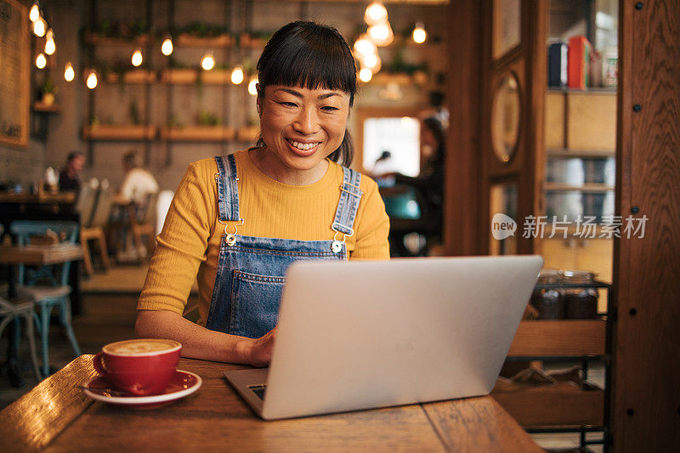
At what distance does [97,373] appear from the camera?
815 mm

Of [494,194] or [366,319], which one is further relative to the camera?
[494,194]

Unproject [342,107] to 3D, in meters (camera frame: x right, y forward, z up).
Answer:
(0.00, 1.14, 0.24)

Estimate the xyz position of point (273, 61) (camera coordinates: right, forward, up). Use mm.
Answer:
(-130, 1102, 322)

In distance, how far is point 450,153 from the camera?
3449mm

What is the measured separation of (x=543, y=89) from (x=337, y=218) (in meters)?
1.55

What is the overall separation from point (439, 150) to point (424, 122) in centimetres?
24

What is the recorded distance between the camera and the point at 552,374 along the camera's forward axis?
2.25m

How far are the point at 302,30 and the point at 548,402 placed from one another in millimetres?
1528

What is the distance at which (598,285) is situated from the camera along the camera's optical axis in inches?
75.2

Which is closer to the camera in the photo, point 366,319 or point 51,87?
point 366,319

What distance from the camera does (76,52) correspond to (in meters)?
8.20

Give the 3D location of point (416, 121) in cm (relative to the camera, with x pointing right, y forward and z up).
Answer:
(120, 879, 163)

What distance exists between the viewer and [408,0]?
27.8 ft

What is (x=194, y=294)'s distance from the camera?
5449 mm

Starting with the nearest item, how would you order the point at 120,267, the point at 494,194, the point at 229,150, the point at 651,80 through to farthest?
the point at 651,80 → the point at 494,194 → the point at 120,267 → the point at 229,150

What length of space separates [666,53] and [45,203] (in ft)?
17.4

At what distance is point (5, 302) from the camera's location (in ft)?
9.31

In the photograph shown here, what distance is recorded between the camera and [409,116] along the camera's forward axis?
28.4 ft

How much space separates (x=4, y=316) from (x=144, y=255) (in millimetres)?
4352

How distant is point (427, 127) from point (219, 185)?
119 inches

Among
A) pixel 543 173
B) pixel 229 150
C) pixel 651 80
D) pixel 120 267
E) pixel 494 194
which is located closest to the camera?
pixel 651 80

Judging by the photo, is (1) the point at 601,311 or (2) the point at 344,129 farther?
(1) the point at 601,311
